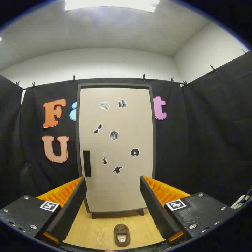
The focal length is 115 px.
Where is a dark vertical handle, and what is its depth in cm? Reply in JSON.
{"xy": [86, 163], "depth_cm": 36.5}
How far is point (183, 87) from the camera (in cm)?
102.6
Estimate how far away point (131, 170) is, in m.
0.38
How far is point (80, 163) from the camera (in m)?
0.37
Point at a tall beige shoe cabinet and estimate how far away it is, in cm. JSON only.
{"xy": [116, 147], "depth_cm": 38.2}
